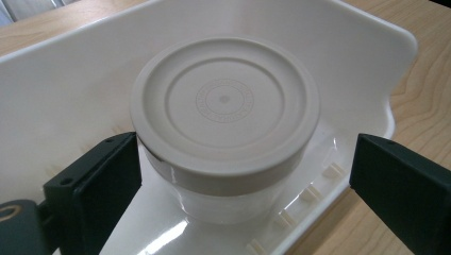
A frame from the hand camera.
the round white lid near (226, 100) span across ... 7 centimeters
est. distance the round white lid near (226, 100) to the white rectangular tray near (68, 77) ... 10 centimeters
